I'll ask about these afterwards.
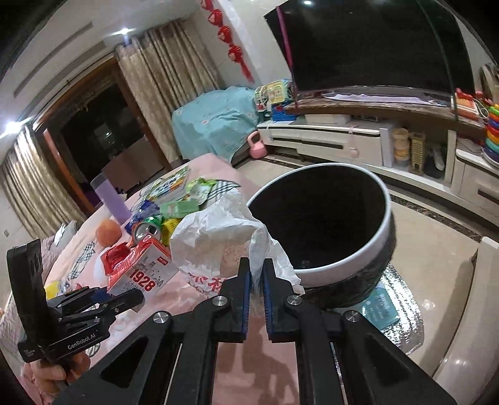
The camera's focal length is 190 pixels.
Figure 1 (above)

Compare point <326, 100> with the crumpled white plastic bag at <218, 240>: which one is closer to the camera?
The crumpled white plastic bag at <218, 240>
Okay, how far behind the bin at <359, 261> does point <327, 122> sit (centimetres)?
86.7 cm
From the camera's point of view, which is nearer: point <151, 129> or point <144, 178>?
Point <151, 129>
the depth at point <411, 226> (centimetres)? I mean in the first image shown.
62.8 cm
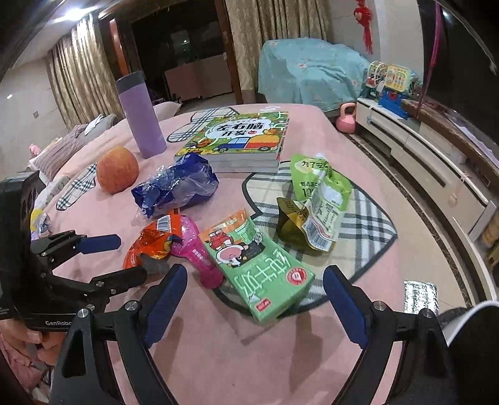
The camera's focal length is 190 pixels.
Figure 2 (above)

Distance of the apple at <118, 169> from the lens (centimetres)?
27.8 cm
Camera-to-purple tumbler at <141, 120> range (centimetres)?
31.0 cm
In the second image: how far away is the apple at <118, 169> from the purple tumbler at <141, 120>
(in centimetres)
11.8 cm
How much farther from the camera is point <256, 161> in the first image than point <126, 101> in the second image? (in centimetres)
153.0 cm
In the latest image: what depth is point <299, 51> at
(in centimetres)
120.8 cm
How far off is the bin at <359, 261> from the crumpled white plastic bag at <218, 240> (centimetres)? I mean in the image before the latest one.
12.7 cm
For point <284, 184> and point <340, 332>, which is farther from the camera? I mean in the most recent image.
Point <284, 184>
